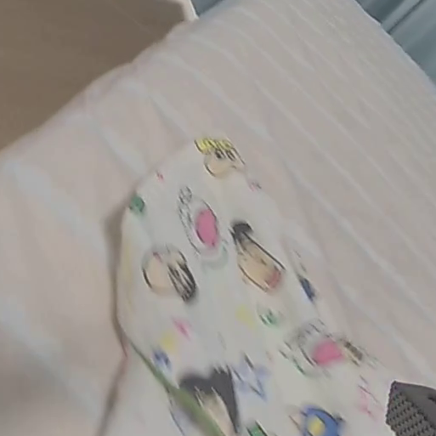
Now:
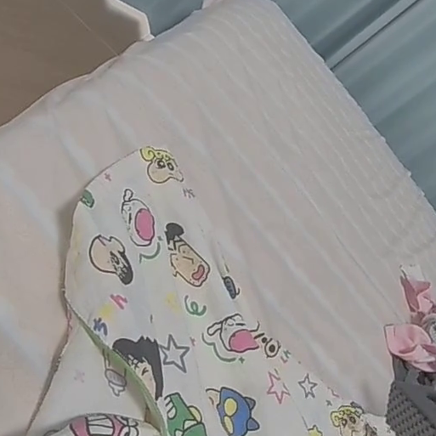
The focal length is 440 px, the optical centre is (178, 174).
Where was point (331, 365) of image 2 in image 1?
[421, 365]
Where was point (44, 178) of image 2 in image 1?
[87, 184]
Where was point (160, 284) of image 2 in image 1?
[229, 295]
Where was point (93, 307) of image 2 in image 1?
[151, 335]
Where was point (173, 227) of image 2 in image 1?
[240, 226]
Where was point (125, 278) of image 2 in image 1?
[187, 295]
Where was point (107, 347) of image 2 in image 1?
[171, 381]
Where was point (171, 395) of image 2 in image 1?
[248, 426]
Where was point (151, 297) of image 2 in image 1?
[219, 313]
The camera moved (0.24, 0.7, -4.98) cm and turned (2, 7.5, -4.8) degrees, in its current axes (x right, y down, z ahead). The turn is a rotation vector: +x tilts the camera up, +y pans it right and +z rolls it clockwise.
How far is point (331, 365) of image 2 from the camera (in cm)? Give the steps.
In image 1: (421, 365)
Lens distortion: too large to triangulate
Depth: about 46.1 cm
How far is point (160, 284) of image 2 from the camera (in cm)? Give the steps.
In image 1: (229, 295)
Lens distortion: small
With the camera's turn undone = (229, 295) rotated by (-2, -7.5, 4.8) degrees = (160, 312)
Parallax in y = 312 - 284 = 28 px
Pixels from centre = 312 - 174 = 138 px
Depth = (focal length * move down - pixels from centre * move ahead) / parallax = (440 * 0.7 - 138 * (-4.98)) / 28 = (308 - (-687.24)) / 28 = 995.24 / 28 = 35.5 cm
